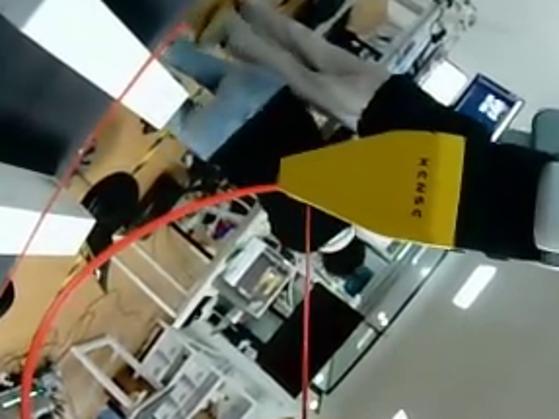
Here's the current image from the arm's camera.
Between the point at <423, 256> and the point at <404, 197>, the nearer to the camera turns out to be the point at <404, 197>.
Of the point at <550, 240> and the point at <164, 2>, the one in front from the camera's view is the point at <550, 240>.
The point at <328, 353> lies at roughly 2.18m from the camera.
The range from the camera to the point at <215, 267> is 1.92m.
